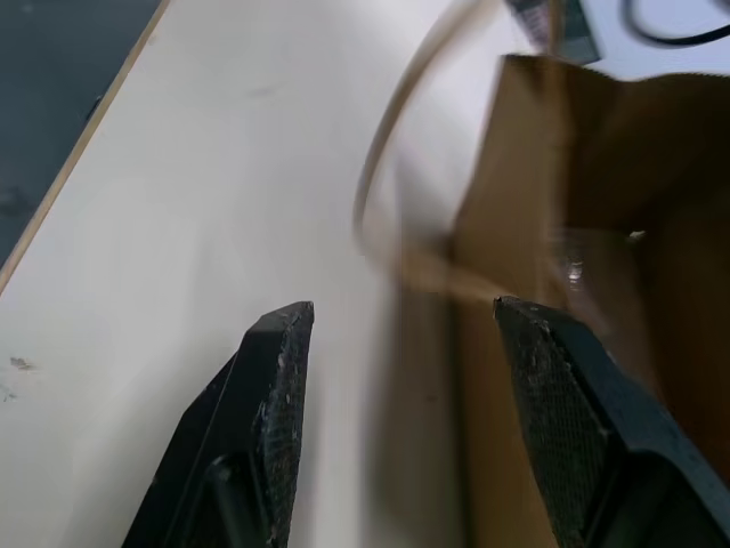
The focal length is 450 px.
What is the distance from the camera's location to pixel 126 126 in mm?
135

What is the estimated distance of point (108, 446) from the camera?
101mm

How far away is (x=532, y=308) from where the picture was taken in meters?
0.090

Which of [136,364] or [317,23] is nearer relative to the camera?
[136,364]

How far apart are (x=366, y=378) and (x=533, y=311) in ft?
0.300

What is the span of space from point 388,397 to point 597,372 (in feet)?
0.370

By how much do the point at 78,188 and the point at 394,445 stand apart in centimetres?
13.1

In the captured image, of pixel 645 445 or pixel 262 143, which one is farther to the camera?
pixel 262 143

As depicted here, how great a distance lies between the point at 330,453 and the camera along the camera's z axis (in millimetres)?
144

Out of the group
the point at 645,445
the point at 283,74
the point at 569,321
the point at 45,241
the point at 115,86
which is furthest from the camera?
the point at 283,74

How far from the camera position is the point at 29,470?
0.090 m

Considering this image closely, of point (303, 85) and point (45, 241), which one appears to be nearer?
point (45, 241)

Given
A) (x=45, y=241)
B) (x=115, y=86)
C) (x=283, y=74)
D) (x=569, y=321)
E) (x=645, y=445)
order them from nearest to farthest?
(x=645, y=445) < (x=569, y=321) < (x=45, y=241) < (x=115, y=86) < (x=283, y=74)

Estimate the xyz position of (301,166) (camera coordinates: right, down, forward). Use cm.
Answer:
(-2.4, -4.5, 18.6)

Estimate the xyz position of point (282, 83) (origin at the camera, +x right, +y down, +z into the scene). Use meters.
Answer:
(-0.034, -0.084, 0.197)

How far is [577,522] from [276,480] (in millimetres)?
46

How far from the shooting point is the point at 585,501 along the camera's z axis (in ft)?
0.212

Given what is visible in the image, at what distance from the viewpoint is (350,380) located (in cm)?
16.2

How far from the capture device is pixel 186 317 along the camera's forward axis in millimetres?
126

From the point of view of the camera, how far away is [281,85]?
197mm

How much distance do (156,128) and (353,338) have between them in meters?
0.098

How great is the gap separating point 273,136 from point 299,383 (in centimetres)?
12.2

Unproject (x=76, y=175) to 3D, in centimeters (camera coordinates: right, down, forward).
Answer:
(-7.5, -2.6, 11.8)
